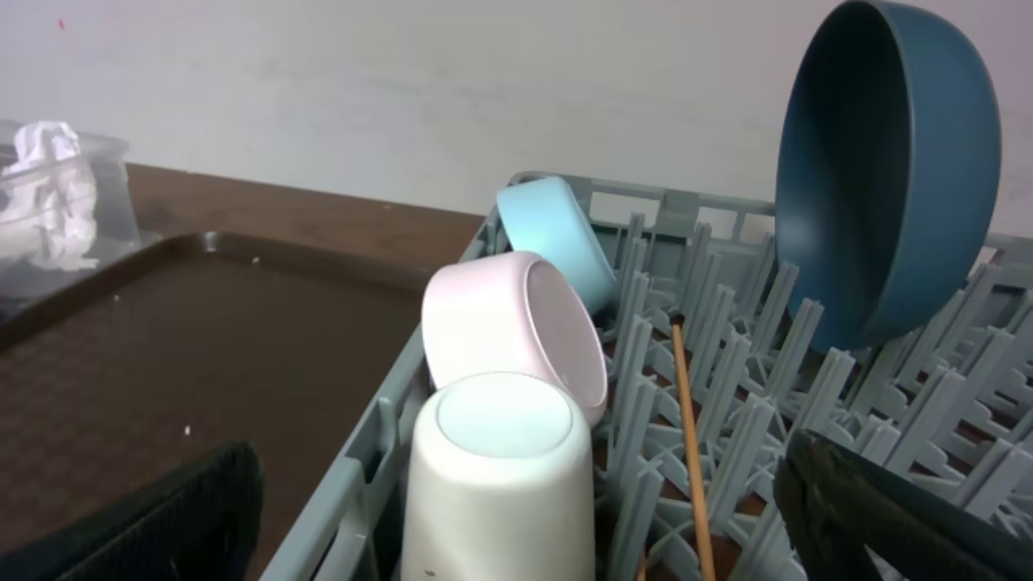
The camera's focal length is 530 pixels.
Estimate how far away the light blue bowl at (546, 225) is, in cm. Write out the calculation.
True size ≈ 9.6 cm
Edges: (526, 185), (589, 312)
Size in the image = √((589 − 526)² + (312 − 185)²) = 142 px
Depth = focal length × true size ÷ size in the image = 530 × 9.6 ÷ 142 = 35.8 cm
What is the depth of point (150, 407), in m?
0.33
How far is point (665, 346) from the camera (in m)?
0.40
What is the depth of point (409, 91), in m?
0.58
